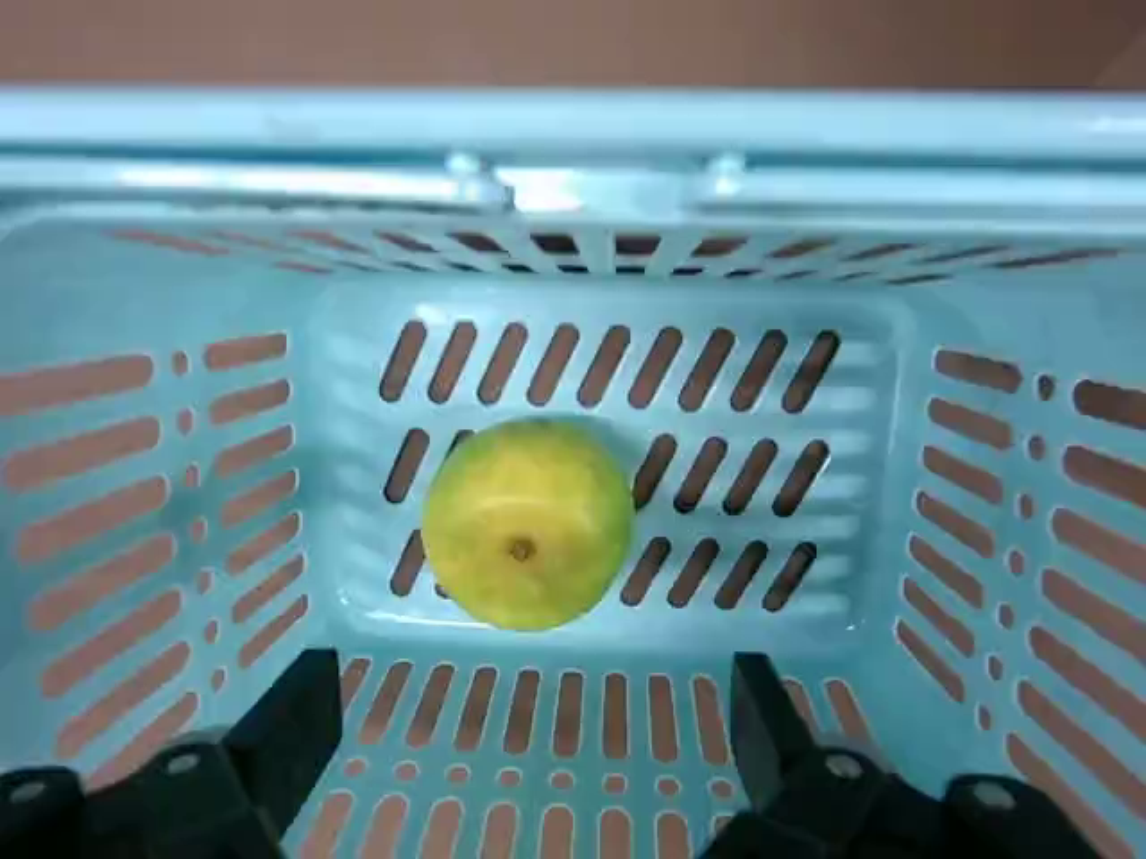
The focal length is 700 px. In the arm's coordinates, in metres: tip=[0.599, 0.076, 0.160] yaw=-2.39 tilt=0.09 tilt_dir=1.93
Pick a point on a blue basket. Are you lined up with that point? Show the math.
Blue basket: at (842, 323)
Going straight down, the gripper lands at: (566, 526)
Offset right in the image ≈ 0.111 m
Offset up in the image ≈ 0.069 m
Image right, in the arm's axes = (cos(yaw), sin(yaw)) = (cos(-2.39), sin(-2.39)) = (-0.731, -0.683)
Image up, in the arm's axes = (-sin(yaw), cos(yaw)) = (0.683, -0.731)
Move = offset right * image right + offset up * image up = 0.111 * (-0.731, -0.683) + 0.069 * (0.683, -0.731) = (-0.034, -0.126) m
Goal = tip + move = (0.599, 0.076) + (-0.034, -0.126) = (0.565, -0.050) m
Length of the move = sqrt((-0.034)^2 + (-0.126)^2) = 0.131 m
Lined up (within 0.02 m)? 0.131 >= 0.02, so no
